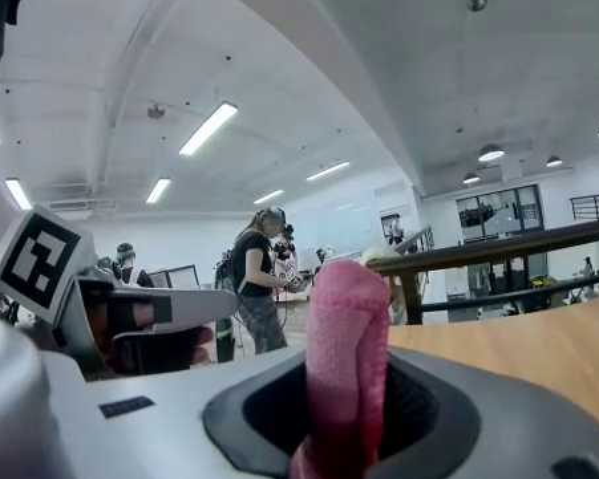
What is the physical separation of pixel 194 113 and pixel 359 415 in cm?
399.9

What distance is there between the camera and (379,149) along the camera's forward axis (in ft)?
14.93

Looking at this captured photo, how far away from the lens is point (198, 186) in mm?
5585

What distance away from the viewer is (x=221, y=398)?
0.180 feet

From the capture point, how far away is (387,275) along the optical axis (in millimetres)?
807

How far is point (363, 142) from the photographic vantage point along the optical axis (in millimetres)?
4637

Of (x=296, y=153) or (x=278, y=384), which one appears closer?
(x=278, y=384)

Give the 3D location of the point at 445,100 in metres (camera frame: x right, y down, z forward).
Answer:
(2.546, -2.652, 2.603)

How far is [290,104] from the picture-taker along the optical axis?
3.19 meters

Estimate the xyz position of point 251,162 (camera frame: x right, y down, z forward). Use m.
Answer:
(-1.248, -1.928, 4.965)

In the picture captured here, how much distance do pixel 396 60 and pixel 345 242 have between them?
433.2cm

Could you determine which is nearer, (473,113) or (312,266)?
(312,266)

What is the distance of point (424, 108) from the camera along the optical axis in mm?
2937

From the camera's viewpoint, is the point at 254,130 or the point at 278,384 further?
the point at 254,130

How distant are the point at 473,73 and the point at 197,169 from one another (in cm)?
596.5

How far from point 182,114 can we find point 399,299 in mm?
3926

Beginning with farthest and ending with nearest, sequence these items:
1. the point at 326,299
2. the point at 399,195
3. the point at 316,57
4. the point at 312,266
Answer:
the point at 399,195
the point at 312,266
the point at 316,57
the point at 326,299

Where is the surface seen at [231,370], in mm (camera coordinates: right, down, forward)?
(-29, 51, 71)

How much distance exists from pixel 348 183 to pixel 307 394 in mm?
6007

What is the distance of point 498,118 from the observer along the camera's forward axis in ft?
8.88

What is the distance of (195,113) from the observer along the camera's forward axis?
115.88 inches

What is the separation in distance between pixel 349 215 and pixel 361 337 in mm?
5632

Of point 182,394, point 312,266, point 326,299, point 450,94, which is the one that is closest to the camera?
point 182,394
